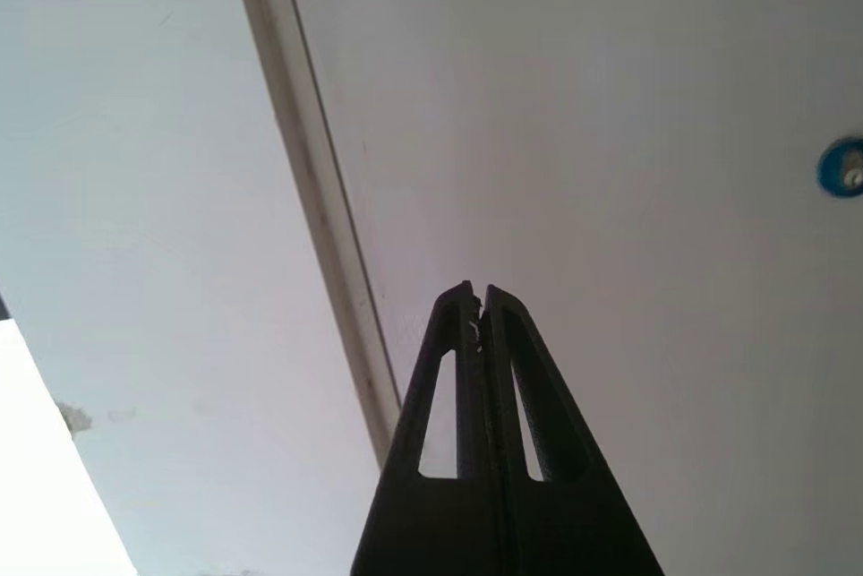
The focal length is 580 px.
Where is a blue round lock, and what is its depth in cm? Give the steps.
Position in the image: (850, 167)
Edge pixels: (850, 137), (850, 197)
Size in the image = 197 - 137 = 60 px
True size ≈ 5.0 cm
Depth = focal length * true size / size in the image = 580 * 5.0 / 60 = 48.3 cm
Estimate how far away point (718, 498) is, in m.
0.625
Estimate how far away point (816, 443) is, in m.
0.584
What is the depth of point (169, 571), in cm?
80.5
